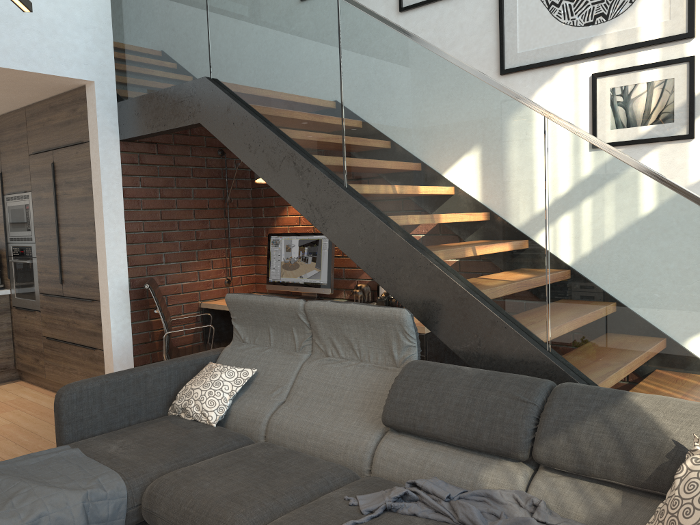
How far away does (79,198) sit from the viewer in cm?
450

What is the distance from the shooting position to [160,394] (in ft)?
10.4

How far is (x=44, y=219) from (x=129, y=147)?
1106 millimetres

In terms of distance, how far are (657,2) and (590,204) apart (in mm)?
1535

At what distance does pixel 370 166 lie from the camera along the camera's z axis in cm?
295

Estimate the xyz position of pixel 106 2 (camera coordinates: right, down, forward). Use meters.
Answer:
(-1.72, -1.83, 4.27)

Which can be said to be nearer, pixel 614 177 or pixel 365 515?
pixel 365 515

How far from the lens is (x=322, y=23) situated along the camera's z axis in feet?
10.1

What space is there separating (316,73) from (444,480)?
2.06m

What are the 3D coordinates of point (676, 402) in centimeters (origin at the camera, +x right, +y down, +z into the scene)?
(105, 45, 194)

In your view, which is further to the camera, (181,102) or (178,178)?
(178,178)

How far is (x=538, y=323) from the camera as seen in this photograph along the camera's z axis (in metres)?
2.45

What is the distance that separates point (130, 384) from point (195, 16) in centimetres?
225

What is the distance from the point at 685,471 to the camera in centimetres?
169

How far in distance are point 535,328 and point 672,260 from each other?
0.58 meters

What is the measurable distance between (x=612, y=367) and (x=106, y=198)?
3488 millimetres

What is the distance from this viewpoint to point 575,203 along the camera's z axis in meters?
2.32

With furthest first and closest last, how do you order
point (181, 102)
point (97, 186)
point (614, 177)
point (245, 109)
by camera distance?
point (97, 186) > point (181, 102) > point (245, 109) > point (614, 177)

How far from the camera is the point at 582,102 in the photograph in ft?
11.1

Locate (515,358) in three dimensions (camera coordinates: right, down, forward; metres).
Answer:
(0.68, 0.39, 2.49)

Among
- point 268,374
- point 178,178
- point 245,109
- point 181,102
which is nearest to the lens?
point 268,374

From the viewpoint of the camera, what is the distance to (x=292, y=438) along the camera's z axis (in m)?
2.75

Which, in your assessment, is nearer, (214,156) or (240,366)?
(240,366)
